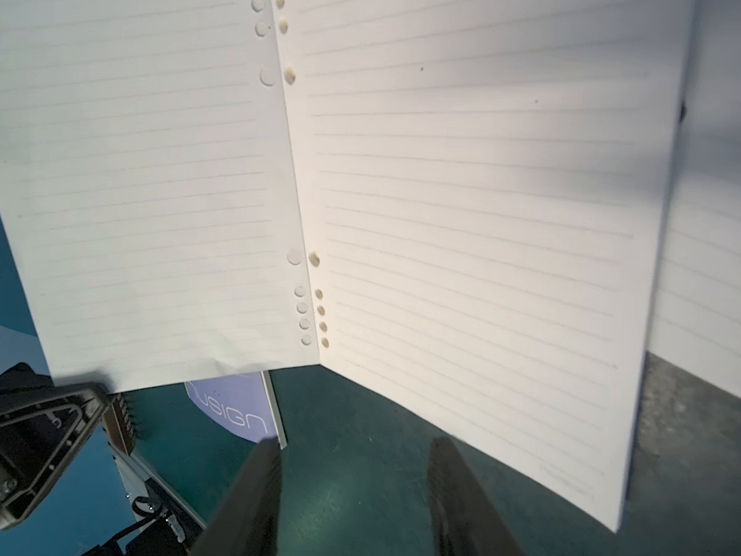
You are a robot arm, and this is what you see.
- How far ahead of the fingertips, in the direction they point, is the purple notebook seen at (x=232, y=407), in m?
- Roughly 0.174 m ahead of the tips.
- right shift needed to reach the purple notebook seen at (x=232, y=407)? Reply YES or NO.
- NO
- How far the fingers are from the open notebook seen at (x=457, y=172), in m?
- I'd put it at 0.101 m.
